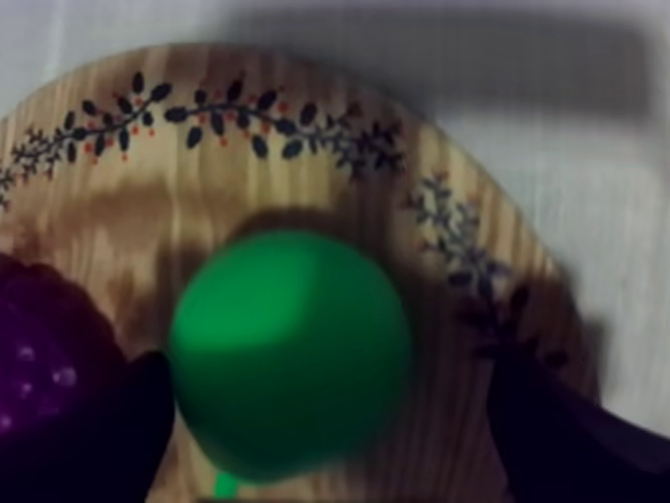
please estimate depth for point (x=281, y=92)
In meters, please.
Approximately 0.153 meters.

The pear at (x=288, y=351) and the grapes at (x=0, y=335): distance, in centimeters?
Approximately 11.0 centimeters.

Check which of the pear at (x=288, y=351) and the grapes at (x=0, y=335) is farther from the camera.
The grapes.

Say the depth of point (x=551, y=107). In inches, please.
Approximately 5.9 inches.

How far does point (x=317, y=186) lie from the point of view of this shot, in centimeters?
Approximately 15.6 centimeters.

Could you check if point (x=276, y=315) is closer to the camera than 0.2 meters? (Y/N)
Y.

